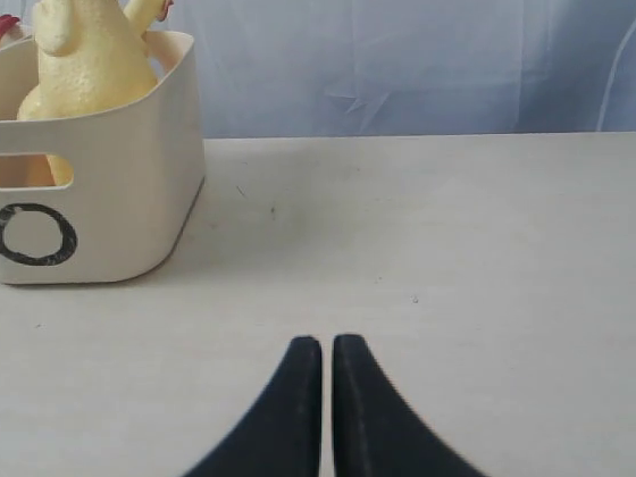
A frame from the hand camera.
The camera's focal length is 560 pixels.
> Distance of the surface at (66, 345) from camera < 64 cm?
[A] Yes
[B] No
[A] Yes
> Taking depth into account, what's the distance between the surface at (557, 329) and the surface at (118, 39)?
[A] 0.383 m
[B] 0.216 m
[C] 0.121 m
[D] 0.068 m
[A] 0.383 m
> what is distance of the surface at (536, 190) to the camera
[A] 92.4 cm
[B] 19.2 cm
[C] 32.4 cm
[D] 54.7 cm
[D] 54.7 cm
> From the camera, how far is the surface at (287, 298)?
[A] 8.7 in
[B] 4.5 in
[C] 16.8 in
[C] 16.8 in
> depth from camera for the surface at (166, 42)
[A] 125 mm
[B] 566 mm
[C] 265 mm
[B] 566 mm
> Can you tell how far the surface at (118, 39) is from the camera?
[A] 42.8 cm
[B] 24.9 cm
[A] 42.8 cm
